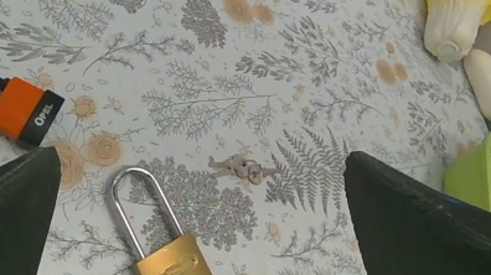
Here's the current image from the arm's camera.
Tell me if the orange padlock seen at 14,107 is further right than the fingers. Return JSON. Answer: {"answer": false}
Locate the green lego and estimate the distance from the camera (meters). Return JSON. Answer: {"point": null, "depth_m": null}
